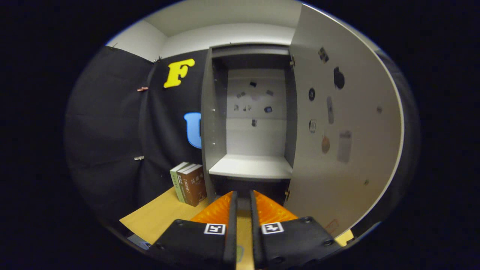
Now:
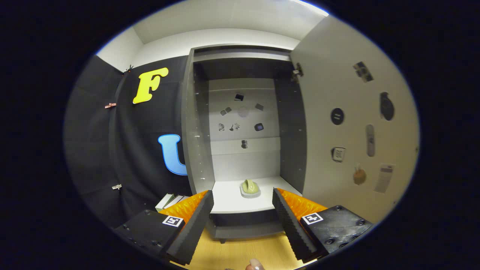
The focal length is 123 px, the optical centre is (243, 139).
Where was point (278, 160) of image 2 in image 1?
[283, 141]
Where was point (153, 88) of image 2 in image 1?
[182, 75]
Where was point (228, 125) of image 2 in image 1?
[242, 106]
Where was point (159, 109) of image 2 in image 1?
[186, 92]
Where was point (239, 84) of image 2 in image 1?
[254, 73]
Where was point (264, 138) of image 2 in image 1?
[272, 119]
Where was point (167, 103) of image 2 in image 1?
[194, 87]
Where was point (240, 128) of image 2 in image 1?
[251, 109]
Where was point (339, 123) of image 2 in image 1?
[313, 99]
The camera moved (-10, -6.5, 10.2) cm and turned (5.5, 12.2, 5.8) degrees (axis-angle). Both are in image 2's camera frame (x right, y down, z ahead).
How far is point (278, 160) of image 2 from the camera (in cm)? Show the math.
Same point in image 1: (283, 141)
Lens distortion: small
Corrected for the turn = (283, 141) rotated by (-5.5, -12.2, -5.8) degrees = (256, 150)
Parallax in x = 256 − 278 = -22 px
Pixels from centre = 256 − 243 = 13 px
Depth = (focal length × move right − pixels from centre × move ahead) ÷ parallax = (123 × (-10) − 13 × 10.2) ÷ (-22) = (-1230 − 132.6) ÷ (-22) = -1362.6 ÷ (-22) = 61.9 cm
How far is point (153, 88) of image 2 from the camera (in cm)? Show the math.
Same point in image 1: (182, 75)
Lens distortion: too large to triangulate
Depth ≈ 58.4 cm
